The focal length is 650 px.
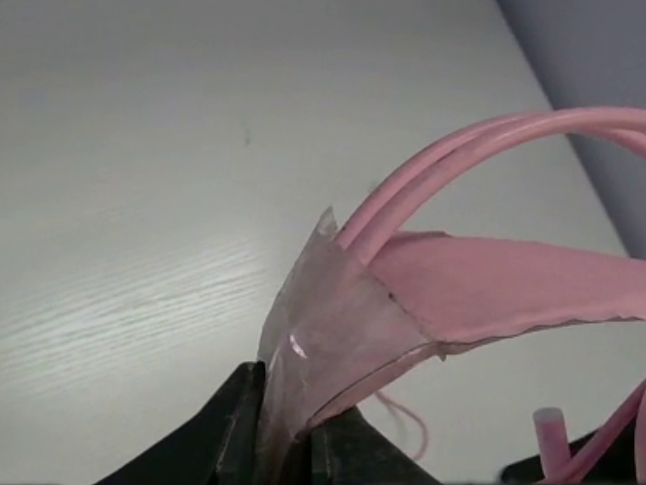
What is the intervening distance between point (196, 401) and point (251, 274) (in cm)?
12.5

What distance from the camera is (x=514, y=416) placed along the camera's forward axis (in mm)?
647

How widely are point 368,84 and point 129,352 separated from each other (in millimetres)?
403

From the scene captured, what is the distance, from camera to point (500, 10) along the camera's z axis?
0.906 metres

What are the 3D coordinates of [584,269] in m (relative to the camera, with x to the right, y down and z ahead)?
(0.057, 0.006, 0.140)

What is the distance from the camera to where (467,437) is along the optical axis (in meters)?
0.609

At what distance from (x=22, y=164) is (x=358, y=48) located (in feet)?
1.291

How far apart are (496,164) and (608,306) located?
675 millimetres

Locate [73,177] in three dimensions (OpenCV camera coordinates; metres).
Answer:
(-0.204, -0.053, 0.530)

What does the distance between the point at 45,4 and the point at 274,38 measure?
0.223 m

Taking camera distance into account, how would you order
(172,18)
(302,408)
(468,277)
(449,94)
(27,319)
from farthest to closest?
(449,94) > (172,18) > (27,319) > (468,277) > (302,408)

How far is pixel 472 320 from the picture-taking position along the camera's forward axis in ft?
0.407

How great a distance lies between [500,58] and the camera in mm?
865

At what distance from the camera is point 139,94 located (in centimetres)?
59.1

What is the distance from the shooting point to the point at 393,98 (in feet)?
2.433

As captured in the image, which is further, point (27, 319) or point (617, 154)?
point (617, 154)

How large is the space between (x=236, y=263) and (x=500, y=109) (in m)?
0.431

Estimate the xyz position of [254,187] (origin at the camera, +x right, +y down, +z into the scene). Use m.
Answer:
(-0.064, -0.050, 0.608)

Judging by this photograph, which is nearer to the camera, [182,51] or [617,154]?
[182,51]

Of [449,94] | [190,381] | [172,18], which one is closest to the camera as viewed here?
[190,381]

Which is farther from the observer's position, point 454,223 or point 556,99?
point 556,99

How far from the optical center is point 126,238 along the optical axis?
53.0 centimetres

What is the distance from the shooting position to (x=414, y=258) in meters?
0.142
